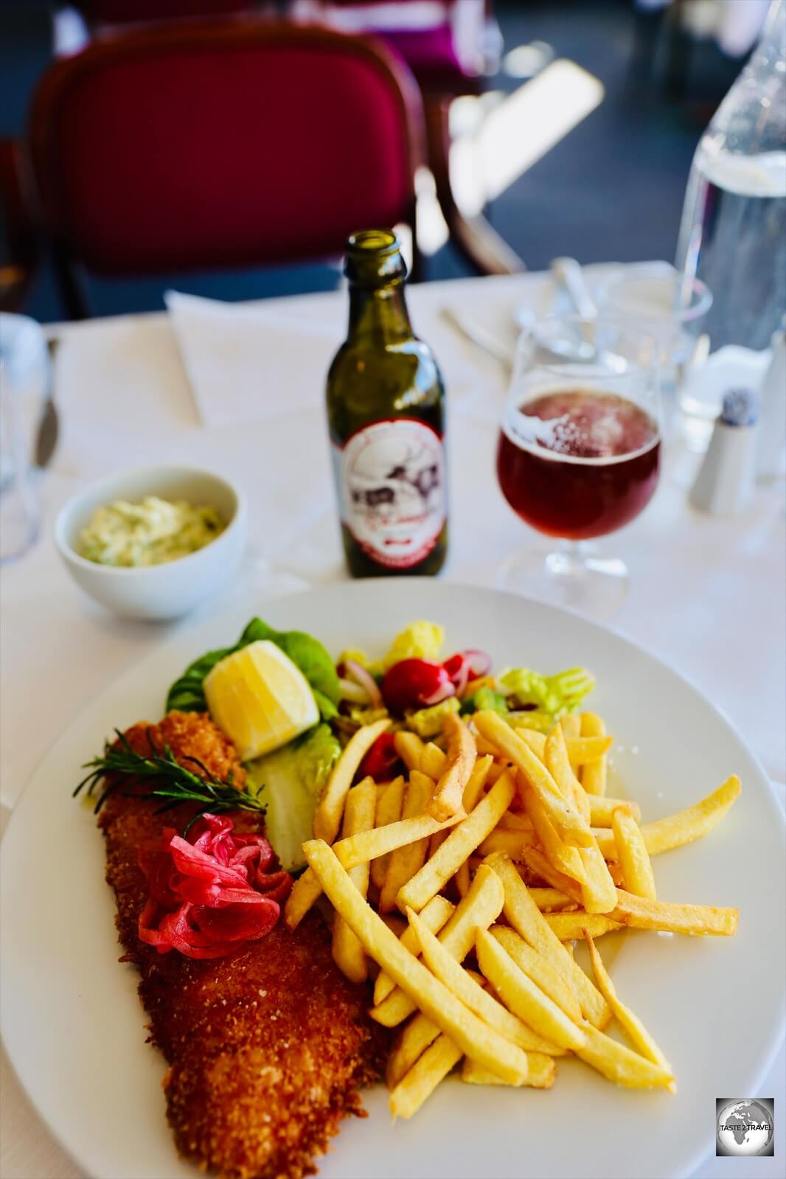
The stemmed glass located at (x=580, y=454) is at a depth of 0.723 metres.
Weighing the small white bowl located at (x=167, y=576) against the white cloth napkin located at (x=249, y=358) for camera distance, the nearer is the small white bowl.
The vector from the white cloth napkin located at (x=249, y=358) to the spot at pixel (x=240, y=341) has a length of 0.021 metres.
Weighing the rosemary sprig located at (x=163, y=781) against the spot at pixel (x=214, y=43) for camera distance, the nearer is the rosemary sprig located at (x=163, y=781).
The range offset of the spot at pixel (x=240, y=341) beyond the green glass beer bottle located at (x=387, y=423) is 0.257 metres.
